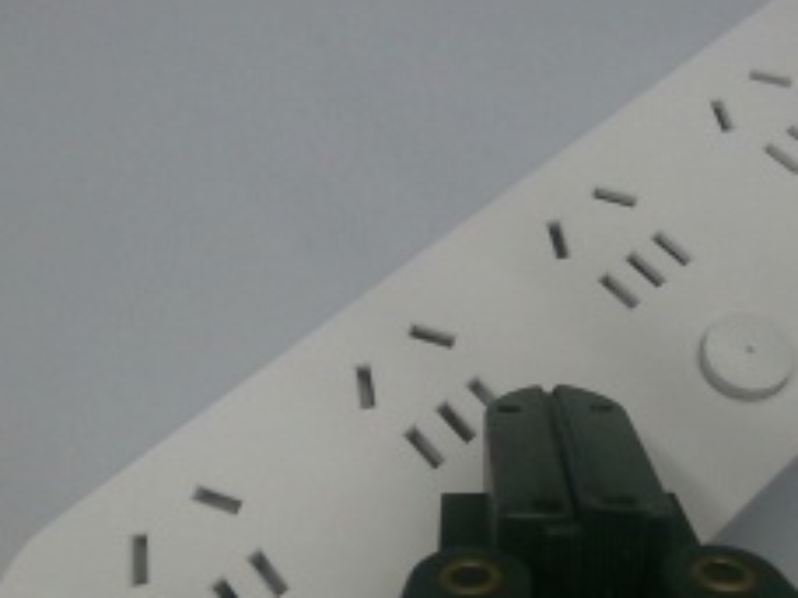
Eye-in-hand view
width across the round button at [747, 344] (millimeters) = 14
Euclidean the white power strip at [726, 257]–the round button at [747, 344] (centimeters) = 1.8
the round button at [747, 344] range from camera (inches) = 4.8
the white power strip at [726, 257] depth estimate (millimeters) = 129
